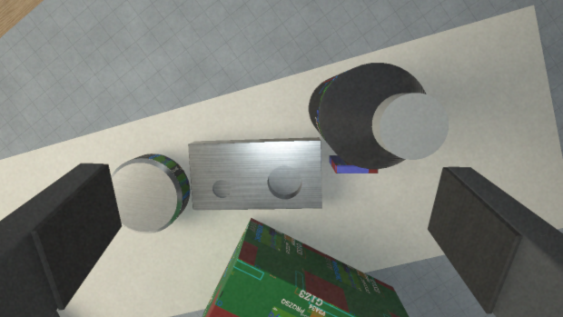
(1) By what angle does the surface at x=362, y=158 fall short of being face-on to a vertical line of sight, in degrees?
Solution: 62
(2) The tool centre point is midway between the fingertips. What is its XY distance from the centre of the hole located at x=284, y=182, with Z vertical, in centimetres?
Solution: 6
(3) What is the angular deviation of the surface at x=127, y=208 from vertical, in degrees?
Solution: 90
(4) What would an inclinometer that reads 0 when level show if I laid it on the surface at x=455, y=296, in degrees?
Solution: 0
